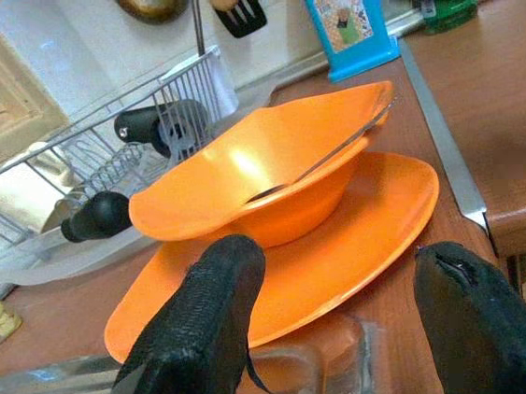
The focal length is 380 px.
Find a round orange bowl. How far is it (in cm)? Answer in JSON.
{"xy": [251, 176], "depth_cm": 33.2}
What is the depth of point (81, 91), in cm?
71.8
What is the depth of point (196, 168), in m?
0.325
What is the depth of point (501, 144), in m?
0.264
